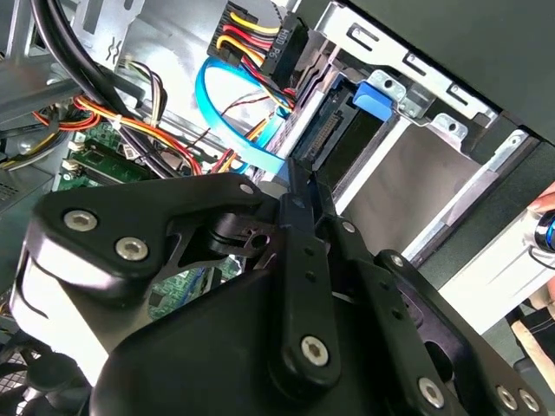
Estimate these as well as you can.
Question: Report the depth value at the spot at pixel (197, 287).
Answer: roughly 34.9 cm

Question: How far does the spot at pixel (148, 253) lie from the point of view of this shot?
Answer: roughly 7.1 cm

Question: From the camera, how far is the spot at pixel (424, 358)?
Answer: roughly 7.2 cm

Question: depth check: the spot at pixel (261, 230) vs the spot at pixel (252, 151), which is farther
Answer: the spot at pixel (252, 151)

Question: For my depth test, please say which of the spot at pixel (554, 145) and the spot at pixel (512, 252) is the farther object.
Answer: the spot at pixel (512, 252)

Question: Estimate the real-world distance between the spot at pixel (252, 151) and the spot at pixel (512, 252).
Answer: roughly 35.3 cm

